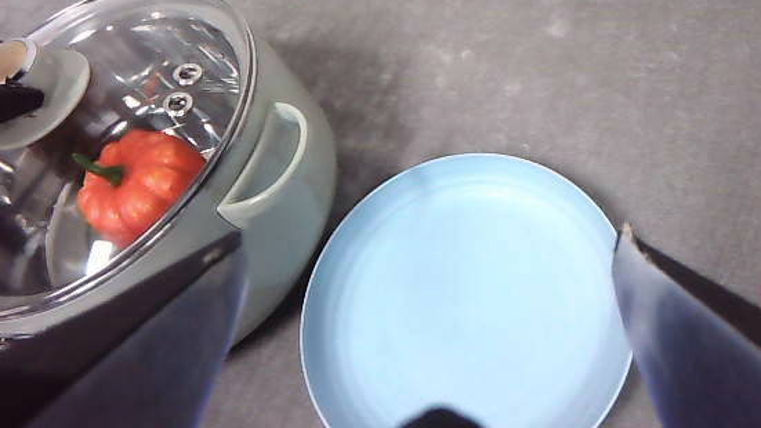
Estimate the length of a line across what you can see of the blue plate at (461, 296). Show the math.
Real span: about 15.7 cm
Opposite edges: (466, 155), (466, 416)
Apparent span = 416 - 155 = 261 px
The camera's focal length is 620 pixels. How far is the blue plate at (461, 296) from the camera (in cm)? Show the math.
Distance from the camera = focal length * real span / apparent span = 620 * 15.7 / 261 = 37.3 cm
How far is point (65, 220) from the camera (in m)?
0.423
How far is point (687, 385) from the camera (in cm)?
10.2
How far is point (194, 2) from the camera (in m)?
0.422
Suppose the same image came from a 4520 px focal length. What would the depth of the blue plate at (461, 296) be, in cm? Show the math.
Distance from the camera = focal length * real span / apparent span = 4520 * 15.7 / 261 = 271.9 cm
